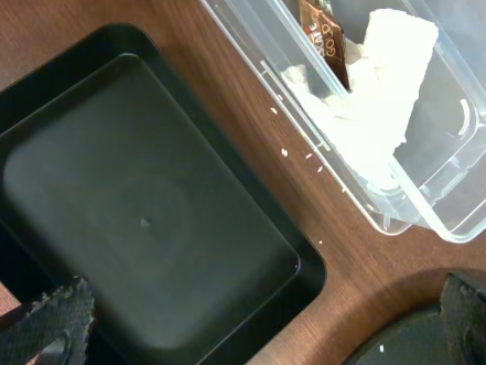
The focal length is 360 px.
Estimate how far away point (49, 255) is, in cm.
28.9
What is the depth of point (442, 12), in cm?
36.0
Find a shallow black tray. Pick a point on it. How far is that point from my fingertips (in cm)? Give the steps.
Where the fingertips would meet: pixel (266, 294), depth ≈ 9.5 cm
Shallow black tray: pixel (86, 179), depth ≈ 29.8 cm
Ahead = object depth − fingertip depth = 29.8 − 9.5 = 20.3 cm
Right of the fingertips ≈ -15.2 cm
Down from the fingertips ≈ -2.4 cm
Total distance = √(ahead² + right² + down²) = √(20.3² + (-15.2)² + (-2.4)²) = 25.5 cm
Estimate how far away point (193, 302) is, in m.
0.313
